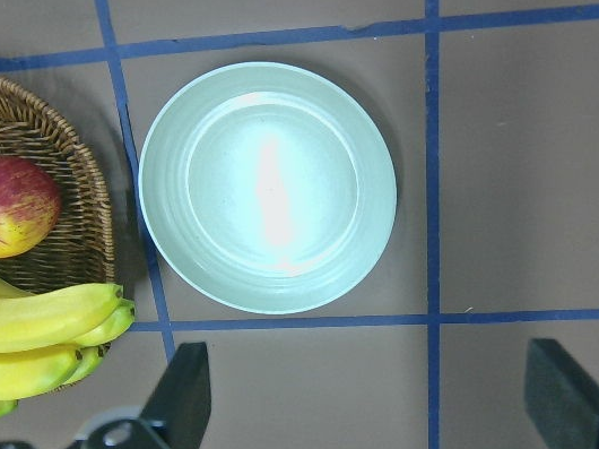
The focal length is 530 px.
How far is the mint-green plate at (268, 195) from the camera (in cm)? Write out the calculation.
Physical size ≈ 19.3 cm
Edges: (139, 188), (395, 188)
Size in pixels = 395 - 139 = 256 px
Distance from the camera = focal length · physical size / size in pixels = 530 · 19.3 / 256 = 40.0 cm
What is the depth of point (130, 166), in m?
0.425
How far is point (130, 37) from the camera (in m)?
0.391
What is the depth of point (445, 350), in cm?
46.0
